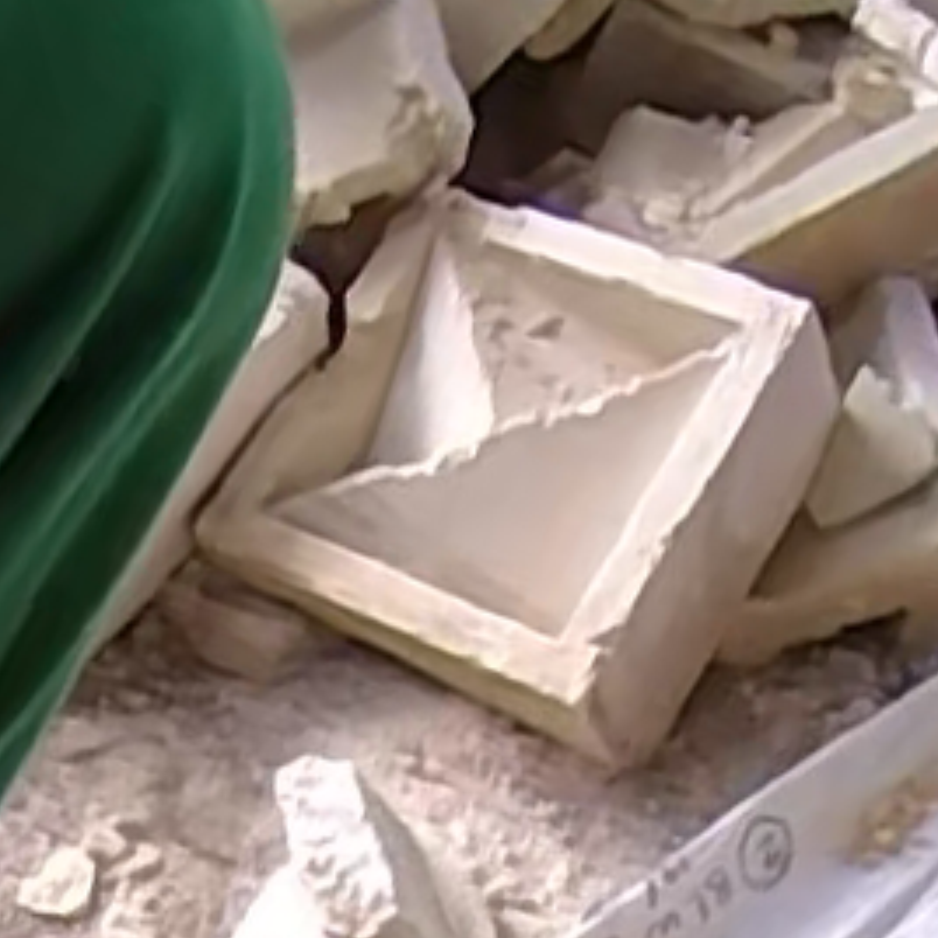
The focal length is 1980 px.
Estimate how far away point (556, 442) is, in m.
0.806
